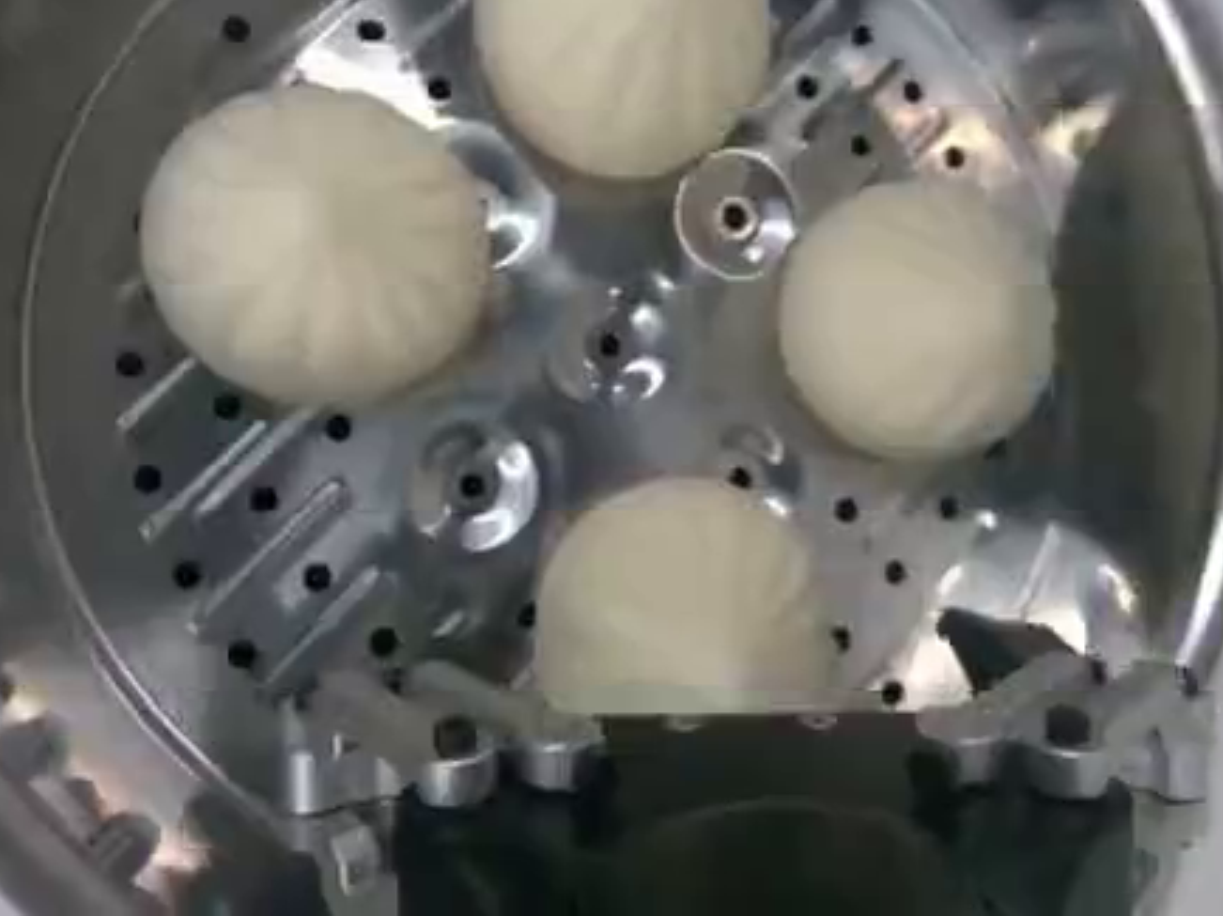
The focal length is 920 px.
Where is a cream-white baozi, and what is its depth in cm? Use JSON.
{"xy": [314, 207], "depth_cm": 18.5}
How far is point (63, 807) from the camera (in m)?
0.161
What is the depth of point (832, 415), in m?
0.238
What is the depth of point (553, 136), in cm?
22.5
